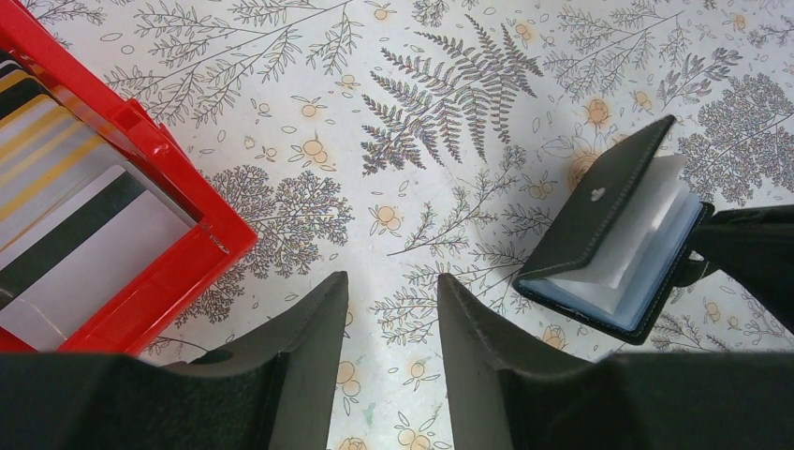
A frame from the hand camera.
Question: In a 1x2 grid whose cells are indexed by decreasing x, which cell contains the small red bin near column 124, row 325, column 1 or column 0?
A. column 0
B. column 1
Answer: B

Question: If the small red bin near column 124, row 325 gets towed away from the middle of the image, which side goes first, left or right?
A. right
B. left
Answer: B

Question: In a right-to-left scan of the image, is the card holder near column 577, row 236 met before or after the midpoint?
A. after
B. before
Answer: B

